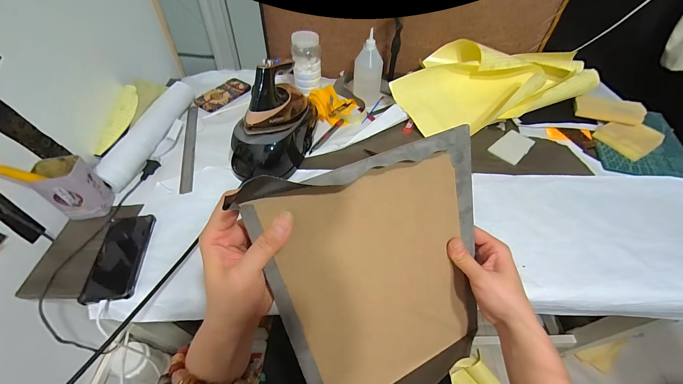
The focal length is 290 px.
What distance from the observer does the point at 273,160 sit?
62.7cm

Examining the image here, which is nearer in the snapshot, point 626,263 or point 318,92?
point 626,263

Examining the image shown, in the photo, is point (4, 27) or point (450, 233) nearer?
point (450, 233)

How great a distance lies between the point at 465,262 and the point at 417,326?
4.09 inches

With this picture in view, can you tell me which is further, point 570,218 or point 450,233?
point 570,218

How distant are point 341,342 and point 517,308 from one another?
0.654 feet

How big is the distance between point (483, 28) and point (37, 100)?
3.467ft

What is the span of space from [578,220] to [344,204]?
578mm

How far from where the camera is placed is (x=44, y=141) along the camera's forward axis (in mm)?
543

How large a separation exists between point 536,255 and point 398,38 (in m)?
0.64

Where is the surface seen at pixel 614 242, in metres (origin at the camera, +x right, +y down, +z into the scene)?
(0.515, 0.095, 0.543)

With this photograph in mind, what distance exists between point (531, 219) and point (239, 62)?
0.90 m

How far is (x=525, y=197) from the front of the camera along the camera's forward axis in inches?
25.18

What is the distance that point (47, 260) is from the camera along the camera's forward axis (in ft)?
1.76

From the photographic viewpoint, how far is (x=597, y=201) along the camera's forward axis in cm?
61.0

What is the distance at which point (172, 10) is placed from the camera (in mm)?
836

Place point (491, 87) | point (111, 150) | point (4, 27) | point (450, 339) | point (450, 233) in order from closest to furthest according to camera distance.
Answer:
point (450, 233)
point (450, 339)
point (4, 27)
point (111, 150)
point (491, 87)

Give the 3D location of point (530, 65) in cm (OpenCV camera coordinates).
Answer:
(53.5, -35.8, 81.7)

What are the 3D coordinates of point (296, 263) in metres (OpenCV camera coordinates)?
(-0.042, 0.068, 0.273)

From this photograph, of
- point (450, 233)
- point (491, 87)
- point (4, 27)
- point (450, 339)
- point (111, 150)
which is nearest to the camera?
point (450, 233)

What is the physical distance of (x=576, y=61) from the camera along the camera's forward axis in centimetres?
82.4

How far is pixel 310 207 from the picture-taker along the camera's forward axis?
263 millimetres

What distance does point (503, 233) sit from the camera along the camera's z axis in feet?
1.92
